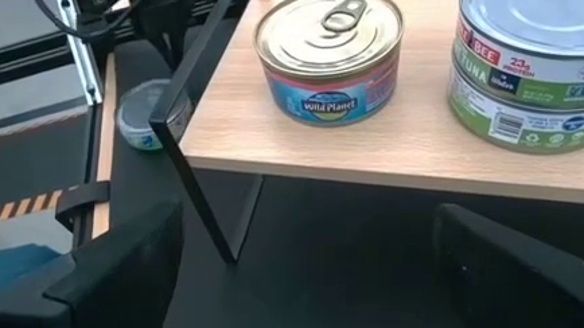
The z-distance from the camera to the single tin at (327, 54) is 9.4 inches.
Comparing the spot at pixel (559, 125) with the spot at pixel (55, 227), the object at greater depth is the spot at pixel (55, 227).
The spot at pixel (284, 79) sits 9.5 inches from the camera.
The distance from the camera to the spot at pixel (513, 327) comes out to 3.2 inches.
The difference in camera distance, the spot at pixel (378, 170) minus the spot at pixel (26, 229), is -50.6 inches.
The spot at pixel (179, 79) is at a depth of 10.0 inches.
